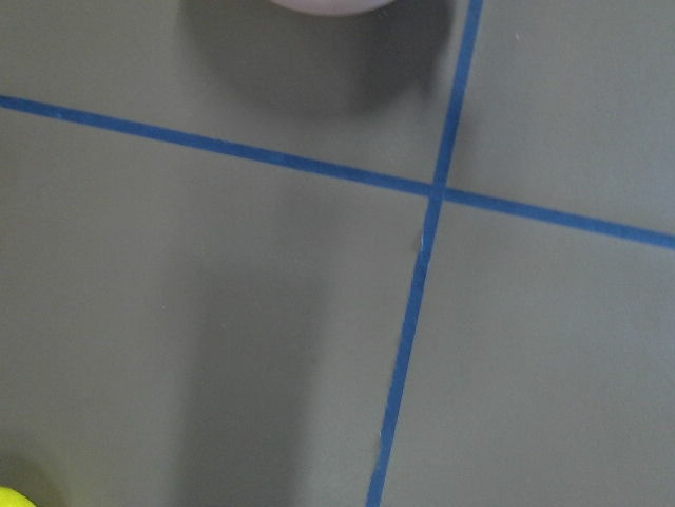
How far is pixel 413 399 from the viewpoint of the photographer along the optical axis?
1.135 feet

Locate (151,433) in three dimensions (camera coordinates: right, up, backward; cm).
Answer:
(-13.4, -13.0, -34.9)

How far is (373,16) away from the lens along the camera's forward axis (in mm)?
361

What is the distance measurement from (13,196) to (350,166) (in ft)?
0.824

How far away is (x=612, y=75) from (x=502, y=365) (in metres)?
0.226

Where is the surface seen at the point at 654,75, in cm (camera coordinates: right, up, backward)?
(23.1, 12.9, -35.5)

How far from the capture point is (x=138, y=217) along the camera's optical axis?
358 millimetres

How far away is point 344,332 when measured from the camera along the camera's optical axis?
1.147 ft

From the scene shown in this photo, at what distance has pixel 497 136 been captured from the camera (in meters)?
0.355

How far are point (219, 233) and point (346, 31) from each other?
177 mm

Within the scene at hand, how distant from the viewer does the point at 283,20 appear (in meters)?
0.363

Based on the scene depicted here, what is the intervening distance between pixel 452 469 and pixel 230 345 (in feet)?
0.591

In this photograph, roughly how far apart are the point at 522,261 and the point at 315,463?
206mm

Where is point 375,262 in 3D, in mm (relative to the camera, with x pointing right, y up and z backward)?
(27, -8, -352)

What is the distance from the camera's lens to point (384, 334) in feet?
1.145

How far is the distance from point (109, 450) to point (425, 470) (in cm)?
22.6

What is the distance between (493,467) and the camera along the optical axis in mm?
343

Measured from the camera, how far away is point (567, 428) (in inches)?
13.51
